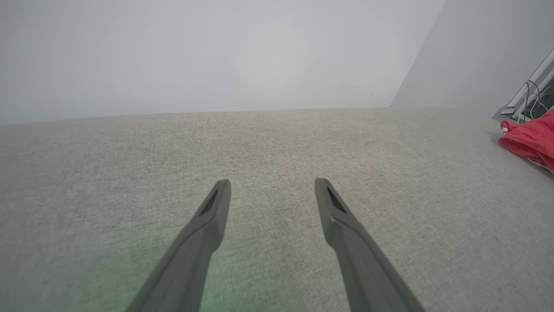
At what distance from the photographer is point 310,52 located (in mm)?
429

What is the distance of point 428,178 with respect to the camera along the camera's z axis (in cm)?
19.4

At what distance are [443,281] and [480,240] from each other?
0.062m

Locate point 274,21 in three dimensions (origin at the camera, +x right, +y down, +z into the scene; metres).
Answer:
(0.004, -0.226, 0.365)

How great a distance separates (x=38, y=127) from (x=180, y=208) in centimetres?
18.5

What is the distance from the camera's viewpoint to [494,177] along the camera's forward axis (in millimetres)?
215

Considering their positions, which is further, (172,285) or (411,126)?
(411,126)

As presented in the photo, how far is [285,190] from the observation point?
6.29 inches

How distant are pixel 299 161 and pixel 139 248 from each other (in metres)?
0.131

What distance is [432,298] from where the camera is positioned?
0.376 ft

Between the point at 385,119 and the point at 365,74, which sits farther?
the point at 365,74

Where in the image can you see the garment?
(530, 138)

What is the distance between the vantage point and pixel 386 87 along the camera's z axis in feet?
1.923

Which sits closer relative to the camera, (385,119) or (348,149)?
(348,149)

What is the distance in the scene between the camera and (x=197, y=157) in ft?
0.582

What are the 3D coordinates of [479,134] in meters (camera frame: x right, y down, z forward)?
(0.330, -0.023, 0.310)

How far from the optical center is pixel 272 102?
1.531 feet

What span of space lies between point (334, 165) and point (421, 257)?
0.091 meters
